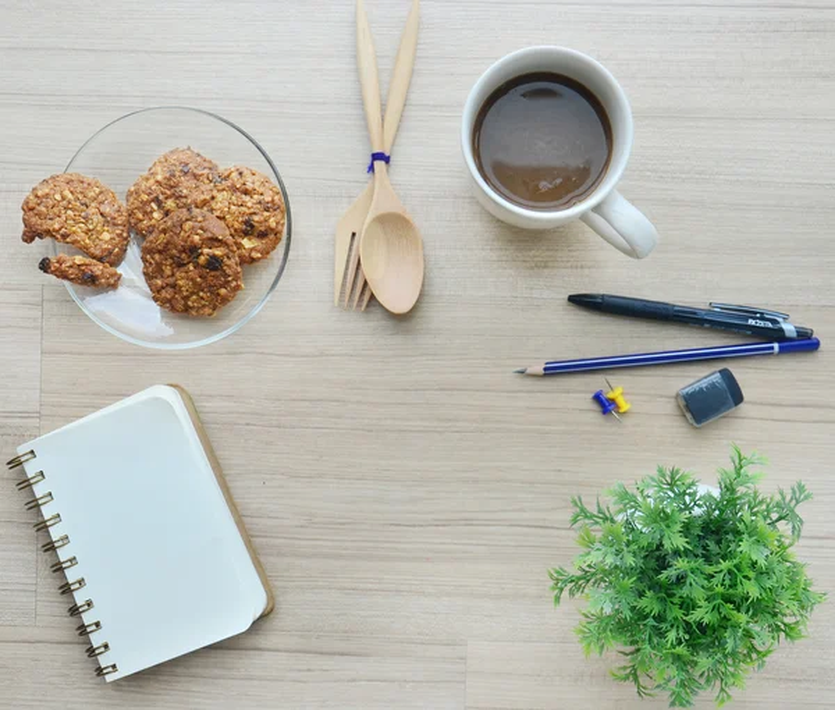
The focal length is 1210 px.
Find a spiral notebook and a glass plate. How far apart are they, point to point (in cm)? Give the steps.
Spiral notebook: pixel (145, 531), depth ~ 69.0 cm
Glass plate: pixel (118, 174), depth ~ 67.9 cm
Difference in the image plane ~ 20.2 cm
Depth difference = 69.0 - 67.9 = 1.1 cm
Straight-line distance = sqrt(difference in the image plane**2 + depth difference**2) = sqrt(20.2**2 + 1.1**2) = 20.2 cm
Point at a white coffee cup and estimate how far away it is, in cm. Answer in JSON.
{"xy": [606, 194], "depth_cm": 61.9}
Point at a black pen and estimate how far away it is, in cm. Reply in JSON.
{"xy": [699, 316], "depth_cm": 68.5}
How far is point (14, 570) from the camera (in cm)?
70.1
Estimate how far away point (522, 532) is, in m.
0.694
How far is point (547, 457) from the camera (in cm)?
69.5
